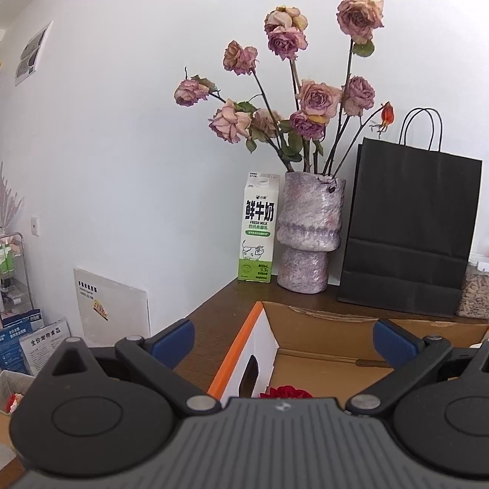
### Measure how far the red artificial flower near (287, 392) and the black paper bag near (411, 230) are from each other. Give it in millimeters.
Around 399mm.

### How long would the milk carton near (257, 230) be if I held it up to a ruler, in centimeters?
Around 23.5cm.

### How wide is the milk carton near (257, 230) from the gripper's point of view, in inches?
Around 2.8in.

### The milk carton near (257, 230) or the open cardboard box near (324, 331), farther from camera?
The milk carton.

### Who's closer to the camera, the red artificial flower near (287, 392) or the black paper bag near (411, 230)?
The red artificial flower.

